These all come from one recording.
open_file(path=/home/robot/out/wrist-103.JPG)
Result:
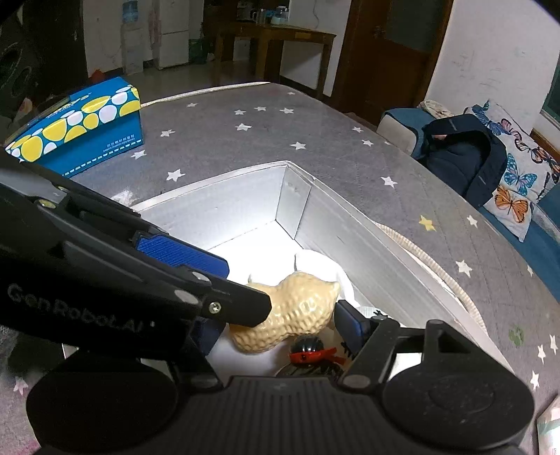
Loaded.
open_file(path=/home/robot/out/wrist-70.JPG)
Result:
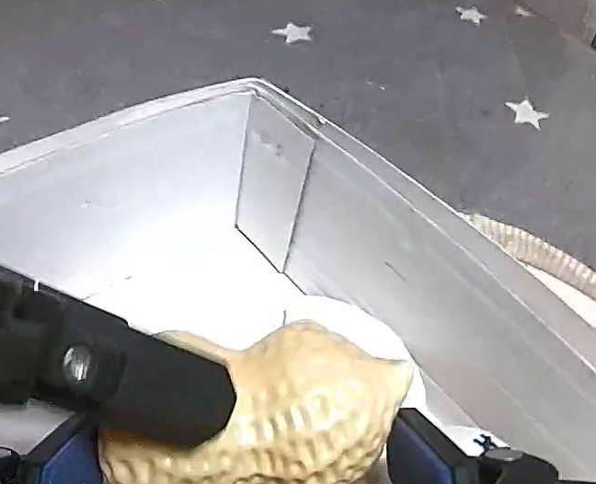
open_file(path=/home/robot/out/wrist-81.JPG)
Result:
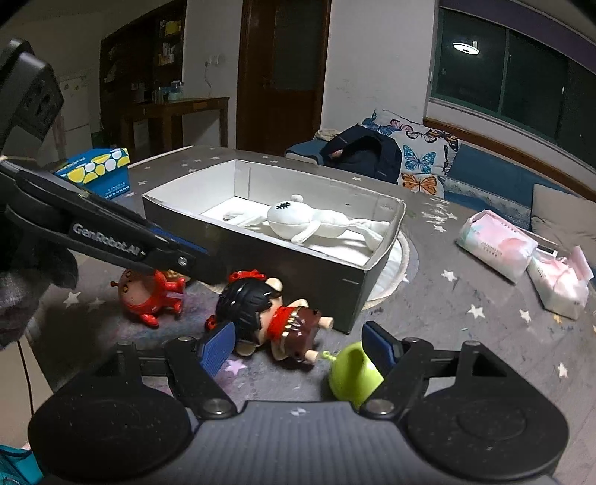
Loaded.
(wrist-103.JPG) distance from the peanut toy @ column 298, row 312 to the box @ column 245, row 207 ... 10.6 cm
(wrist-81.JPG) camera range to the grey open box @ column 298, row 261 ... 22.7 cm
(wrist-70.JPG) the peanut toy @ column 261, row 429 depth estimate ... 13.0 cm
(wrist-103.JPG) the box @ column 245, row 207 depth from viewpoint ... 21.7 cm
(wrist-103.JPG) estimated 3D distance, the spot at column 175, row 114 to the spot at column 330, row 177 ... 31.3 cm
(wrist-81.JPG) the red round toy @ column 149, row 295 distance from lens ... 21.8 cm
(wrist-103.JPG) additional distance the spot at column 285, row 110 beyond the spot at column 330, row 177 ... 13.6 cm
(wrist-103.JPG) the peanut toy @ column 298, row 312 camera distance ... 14.7 cm
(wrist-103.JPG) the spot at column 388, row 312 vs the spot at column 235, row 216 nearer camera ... the spot at column 388, row 312
